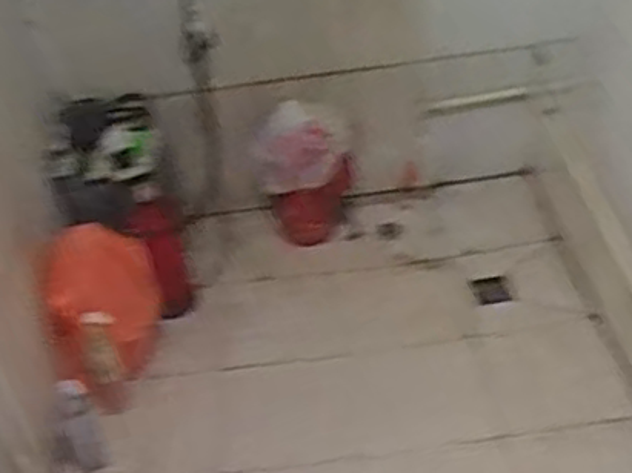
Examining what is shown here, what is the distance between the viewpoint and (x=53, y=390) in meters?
1.514

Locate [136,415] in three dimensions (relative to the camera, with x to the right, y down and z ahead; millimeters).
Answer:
(-363, 362, 1728)

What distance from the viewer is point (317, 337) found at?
6.049 feet

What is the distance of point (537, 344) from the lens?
1772mm

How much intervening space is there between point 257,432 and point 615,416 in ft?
2.270

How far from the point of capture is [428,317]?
1866mm

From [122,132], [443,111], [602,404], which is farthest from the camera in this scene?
[443,111]

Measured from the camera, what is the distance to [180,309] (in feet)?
6.266

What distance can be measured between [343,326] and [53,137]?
74.0 centimetres

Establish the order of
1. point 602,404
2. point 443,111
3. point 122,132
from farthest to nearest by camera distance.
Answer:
point 443,111 → point 122,132 → point 602,404

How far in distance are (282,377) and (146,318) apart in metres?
0.305

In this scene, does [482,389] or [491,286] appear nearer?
[482,389]

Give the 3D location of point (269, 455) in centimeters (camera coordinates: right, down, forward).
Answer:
(-9.0, 42.6, 166.2)

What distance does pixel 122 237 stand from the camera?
1662mm

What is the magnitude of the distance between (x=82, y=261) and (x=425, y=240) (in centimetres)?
79.2

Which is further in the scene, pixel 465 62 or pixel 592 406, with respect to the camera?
pixel 465 62

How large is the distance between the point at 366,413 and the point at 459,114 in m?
0.730

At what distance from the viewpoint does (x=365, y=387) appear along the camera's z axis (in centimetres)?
175.8

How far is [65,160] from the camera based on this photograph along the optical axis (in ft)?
5.945

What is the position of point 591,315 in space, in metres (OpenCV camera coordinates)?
(0.565, 0.163, 1.755)

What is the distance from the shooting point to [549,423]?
1.637 meters

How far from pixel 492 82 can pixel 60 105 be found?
961 millimetres
